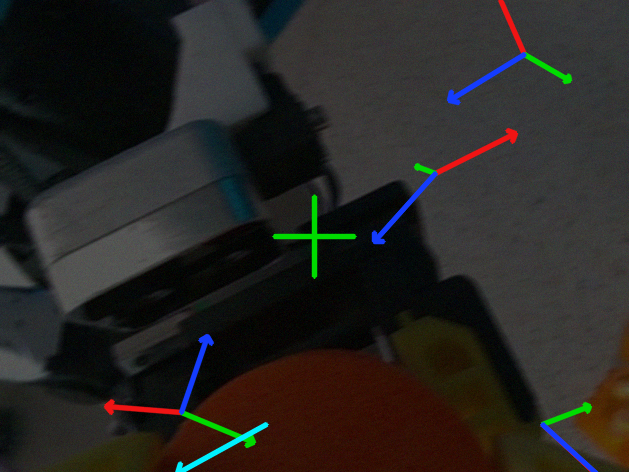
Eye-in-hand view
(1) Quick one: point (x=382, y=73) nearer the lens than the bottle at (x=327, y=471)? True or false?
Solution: False
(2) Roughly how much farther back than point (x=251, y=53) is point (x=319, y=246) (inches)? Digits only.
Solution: 1.7
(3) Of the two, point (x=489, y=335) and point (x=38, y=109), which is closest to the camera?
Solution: point (x=489, y=335)
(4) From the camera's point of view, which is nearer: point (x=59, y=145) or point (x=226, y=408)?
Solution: point (x=226, y=408)
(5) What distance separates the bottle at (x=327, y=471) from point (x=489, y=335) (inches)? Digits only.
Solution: 3.3
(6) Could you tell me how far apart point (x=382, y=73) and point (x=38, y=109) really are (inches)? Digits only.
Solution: 15.8
